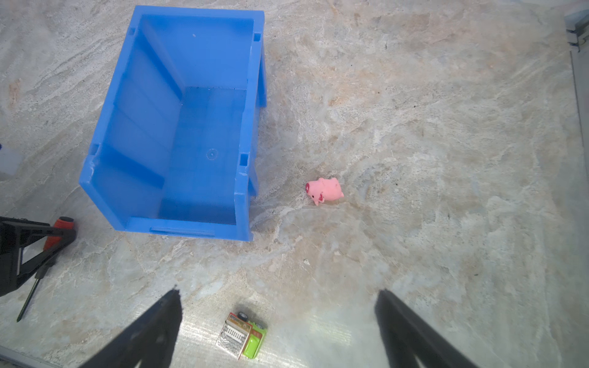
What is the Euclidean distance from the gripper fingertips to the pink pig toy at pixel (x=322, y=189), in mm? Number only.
186
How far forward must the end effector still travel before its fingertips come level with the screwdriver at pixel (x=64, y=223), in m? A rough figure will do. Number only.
0.16
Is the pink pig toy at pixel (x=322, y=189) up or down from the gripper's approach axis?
down
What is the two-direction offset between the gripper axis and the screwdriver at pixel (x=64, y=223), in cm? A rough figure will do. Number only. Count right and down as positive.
(-28, 8)
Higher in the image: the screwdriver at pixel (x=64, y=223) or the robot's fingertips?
the screwdriver at pixel (x=64, y=223)
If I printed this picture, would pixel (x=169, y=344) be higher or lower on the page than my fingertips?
lower
